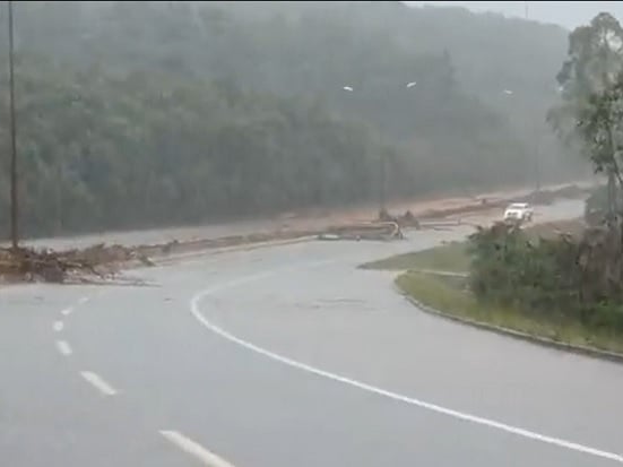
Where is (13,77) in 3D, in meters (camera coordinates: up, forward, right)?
(4.58, 44.21, -8.76)

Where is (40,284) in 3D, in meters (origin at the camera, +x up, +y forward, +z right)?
(-1.39, 41.07, -7.41)

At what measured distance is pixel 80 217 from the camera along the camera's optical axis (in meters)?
58.5

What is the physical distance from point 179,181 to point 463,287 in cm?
3411

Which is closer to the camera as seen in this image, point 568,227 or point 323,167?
point 568,227

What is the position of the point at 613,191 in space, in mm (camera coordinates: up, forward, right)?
(924, 32853, 6663)

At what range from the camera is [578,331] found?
25.2 metres

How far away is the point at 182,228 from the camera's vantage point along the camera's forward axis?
225 ft

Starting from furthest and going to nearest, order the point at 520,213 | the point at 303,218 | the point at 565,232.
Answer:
the point at 303,218, the point at 520,213, the point at 565,232

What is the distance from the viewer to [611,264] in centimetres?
2617

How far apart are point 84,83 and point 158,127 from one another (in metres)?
4.53

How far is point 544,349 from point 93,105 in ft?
152

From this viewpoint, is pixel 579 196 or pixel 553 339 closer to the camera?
pixel 553 339

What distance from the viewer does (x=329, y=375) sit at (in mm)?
17470

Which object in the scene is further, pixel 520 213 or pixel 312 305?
pixel 520 213

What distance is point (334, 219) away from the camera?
7444 centimetres

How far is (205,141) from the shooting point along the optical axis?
7612 cm

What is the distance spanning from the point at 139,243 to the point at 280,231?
12.4 metres

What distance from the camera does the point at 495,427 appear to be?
1275cm

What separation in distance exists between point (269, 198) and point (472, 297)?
1637 inches

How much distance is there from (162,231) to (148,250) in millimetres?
9712

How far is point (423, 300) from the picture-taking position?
3478 centimetres

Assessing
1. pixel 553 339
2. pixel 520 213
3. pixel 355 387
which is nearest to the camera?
pixel 355 387
